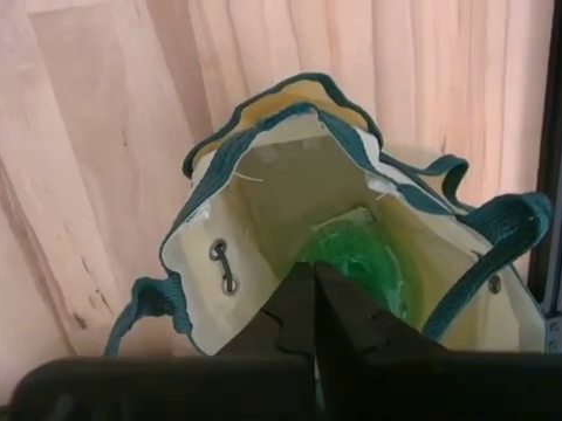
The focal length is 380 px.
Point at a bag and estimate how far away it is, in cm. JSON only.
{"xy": [300, 185], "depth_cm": 27.4}
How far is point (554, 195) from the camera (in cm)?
29.8
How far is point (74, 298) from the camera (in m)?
0.279
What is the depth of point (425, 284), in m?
0.225
